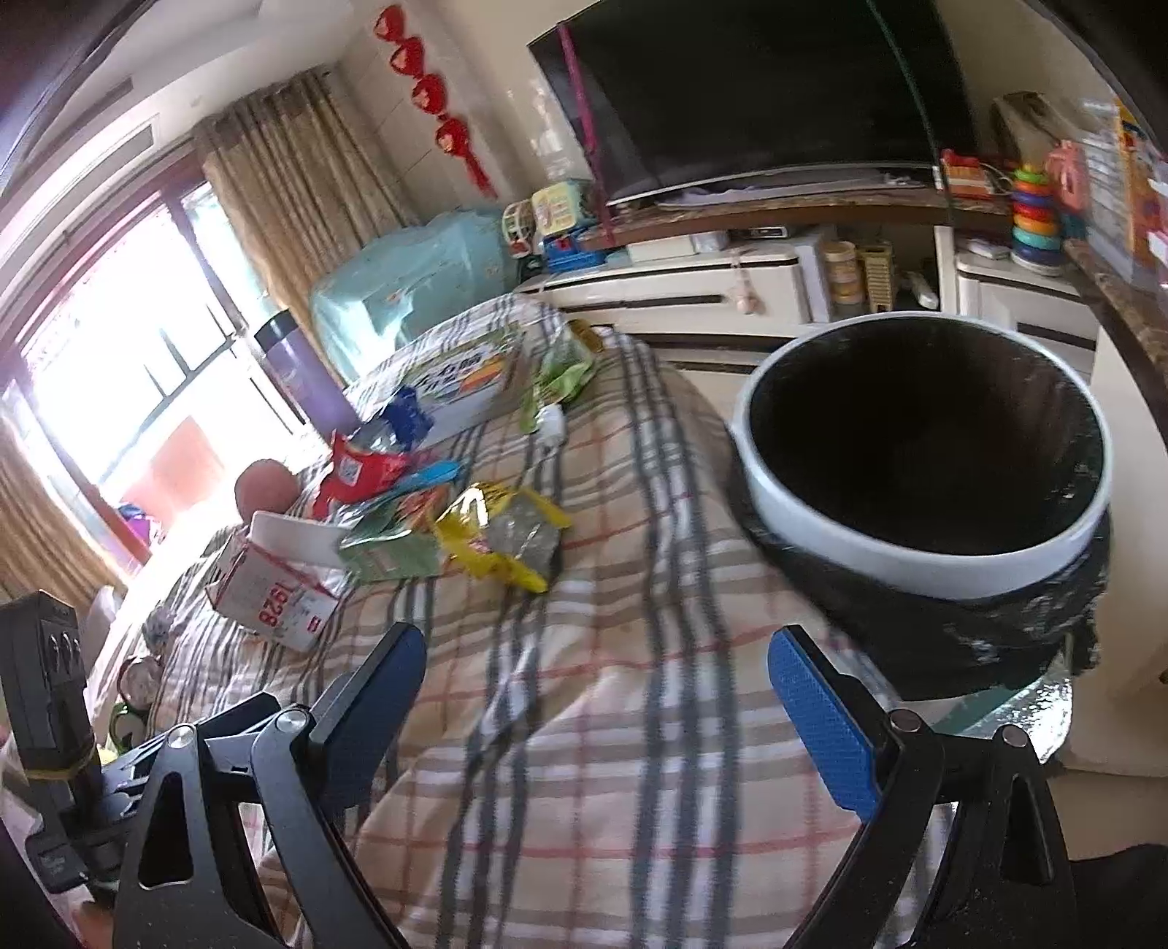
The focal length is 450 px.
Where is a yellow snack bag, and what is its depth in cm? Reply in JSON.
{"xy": [501, 531], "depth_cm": 19.1}
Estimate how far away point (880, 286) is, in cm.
85.1
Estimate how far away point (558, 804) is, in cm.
13.4
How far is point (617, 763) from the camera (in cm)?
13.7
